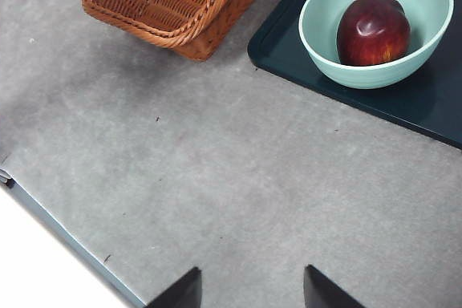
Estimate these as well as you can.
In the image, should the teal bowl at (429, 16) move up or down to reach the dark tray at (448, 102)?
down

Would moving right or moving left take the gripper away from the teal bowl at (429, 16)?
left

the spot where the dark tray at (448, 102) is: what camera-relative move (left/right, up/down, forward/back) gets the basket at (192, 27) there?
right by 8.8 inches, down by 3.3 inches, back by 1.7 inches

